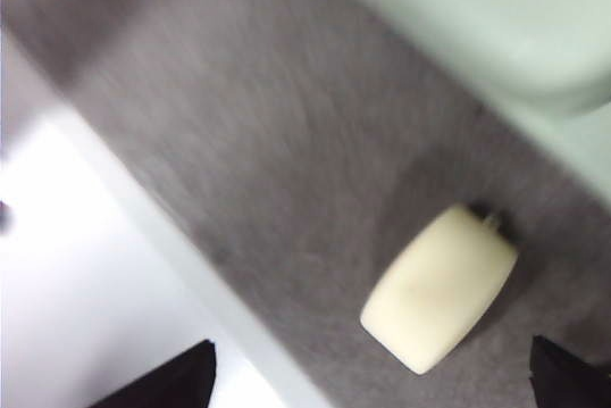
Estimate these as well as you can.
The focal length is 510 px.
Q: Tell me whether the jaws would still fall short of the smooth roll once pushed 3 cm along their axis.
A: Yes.
Q: Checking alignment with the smooth roll: does the arm go left or right?
A: right
